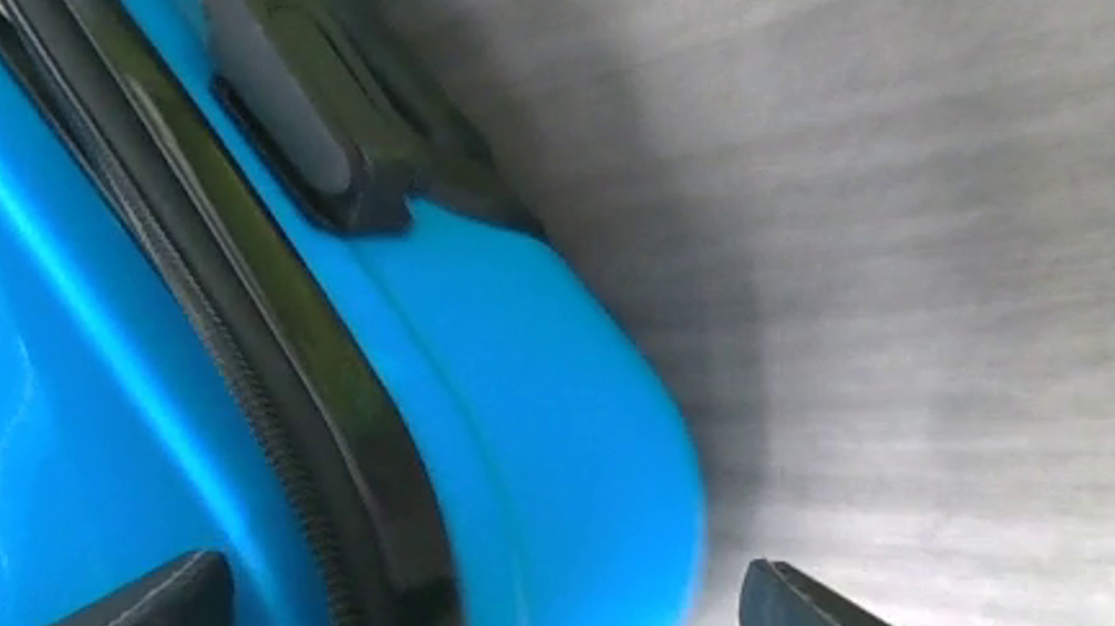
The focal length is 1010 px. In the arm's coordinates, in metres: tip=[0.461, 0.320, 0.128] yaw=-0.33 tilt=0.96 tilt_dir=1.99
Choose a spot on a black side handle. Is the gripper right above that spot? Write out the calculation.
Black side handle: pixel (325, 101)
Going straight down, the gripper lands at: (476, 579)
Offset right in the image ≈ -0.038 m
Offset up in the image ≈ 0.071 m
Image right, in the arm's axes = (cos(yaw), sin(yaw)) = (cos(-0.33), sin(-0.33)) = (0.946, -0.324)
Image up, in the arm's axes = (-sin(yaw), cos(yaw)) = (0.324, 0.946)
Move = offset right × image right + offset up × image up = -0.038 × (0.946, -0.324) + 0.071 × (0.324, 0.946) = (-0.013, 0.079) m
New position = tip + move = (0.461, 0.320) + (-0.013, 0.079) = (0.448, 0.399) m
Length of the move = √((-0.013)² + 0.079²) = 0.080 m
Lined up (within 0.02 m)? 0.080 ≥ 0.02, so no
